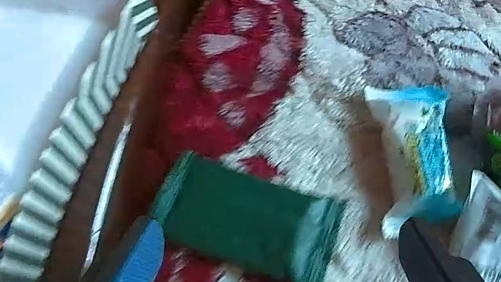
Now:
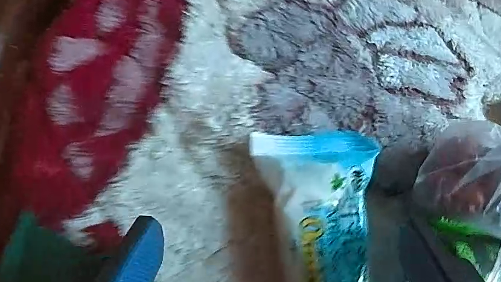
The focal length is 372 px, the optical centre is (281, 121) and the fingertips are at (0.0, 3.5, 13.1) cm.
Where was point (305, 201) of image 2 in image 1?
[406, 122]
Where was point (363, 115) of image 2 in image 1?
[433, 80]
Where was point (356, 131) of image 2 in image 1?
[431, 87]
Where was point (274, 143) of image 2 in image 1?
[380, 93]
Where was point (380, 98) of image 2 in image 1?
[443, 71]
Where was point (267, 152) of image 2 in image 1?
[377, 97]
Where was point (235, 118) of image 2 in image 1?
[352, 79]
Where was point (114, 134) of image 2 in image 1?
[262, 94]
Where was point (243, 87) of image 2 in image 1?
[354, 61]
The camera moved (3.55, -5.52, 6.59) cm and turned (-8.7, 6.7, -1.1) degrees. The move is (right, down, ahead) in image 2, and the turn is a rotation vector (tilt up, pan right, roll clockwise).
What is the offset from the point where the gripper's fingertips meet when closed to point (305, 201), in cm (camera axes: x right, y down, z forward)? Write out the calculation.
In image 1: (406, 122)
Lens distortion: small
Corrected for the turn = (406, 122) rotated by (8.7, -6.7, 1.1) degrees = (361, 68)
Disparity in y = 68 - 201 = -133 px
Pixels from centre = 68 - 121 = -53 px
Depth = (focal length * move down - pixels from centre * move ahead) / disparity = (372 * (-5.52) - (-53) * 6.59) / (-133) = (-2053.44 - (-349.27)) / (-133) = -1704.17 / (-133) = 12.8 cm
Right of the camera = (x - centre x) * depth / focal length = (305 - 281) * 12.8 / 372 = 0.8 cm
Down from the camera = (y - centre y) * depth / focal length = (201 - 121) * 12.8 / 372 = 2.8 cm
Offset = (right, down, depth) - fingertips = (0.8, 2.8, 12.8) - (0.0, 3.5, 13.1) = (0.8, -0.7, -0.3) cm
Would closing now pinch that exact spot? yes
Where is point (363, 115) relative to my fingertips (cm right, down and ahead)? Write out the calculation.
In image 1: (433, 80)
Lens distortion: large, but it has little effect on this depth
Corrected for the turn = (433, 80) rotated by (8.7, -6.7, 1.1) degrees = (389, 27)
Disparity in y = 27 - 115 = -88 px
Pixels from centre = 27 - 121 = -94 px
Depth = (focal length * move down - pixels from centre * move ahead) / disparity = (372 * (-5.52) - (-94) * 6.59) / (-88) = (-2053.44 - (-619.46)) / (-88) = -1433.98 / (-88) = 16.3 cm
Right of the camera = (x - centre x) * depth / focal length = (363 - 281) * 16.3 / 372 = 3.6 cm
Down from the camera = (y - centre y) * depth / focal length = (115 - 121) * 16.3 / 372 = -0.3 cm
Offset = (right, down, depth) - fingertips = (3.6, -0.3, 16.3) - (0.0, 3.5, 13.1) = (3.6, -3.8, 3.2) cm
Would closing now pinch that exact spot? no
